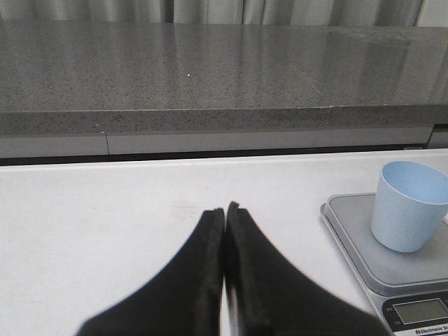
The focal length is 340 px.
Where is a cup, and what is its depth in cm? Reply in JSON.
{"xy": [411, 199], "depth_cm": 33.9}
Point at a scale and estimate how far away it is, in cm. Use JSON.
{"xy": [404, 285], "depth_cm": 35.4}
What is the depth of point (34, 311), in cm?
35.0
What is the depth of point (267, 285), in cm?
7.2
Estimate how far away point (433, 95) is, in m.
0.63
